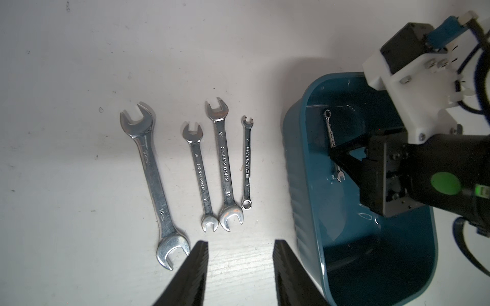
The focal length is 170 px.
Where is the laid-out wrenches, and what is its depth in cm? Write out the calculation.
Location: (222, 164)
Edge pixels: (217, 97), (230, 217)
Size in the image = sqrt((230 - 217)^2 + (217 - 97)^2) = 121 px
Actual size: about 14.3 cm
Distance = focal length * actual size / size in the image = 170 * 14.3 / 121 = 20.1 cm
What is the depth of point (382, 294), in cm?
20.1
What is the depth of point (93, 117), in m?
0.185
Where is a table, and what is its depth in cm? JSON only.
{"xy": [79, 79], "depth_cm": 18.5}
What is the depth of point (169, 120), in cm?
20.4
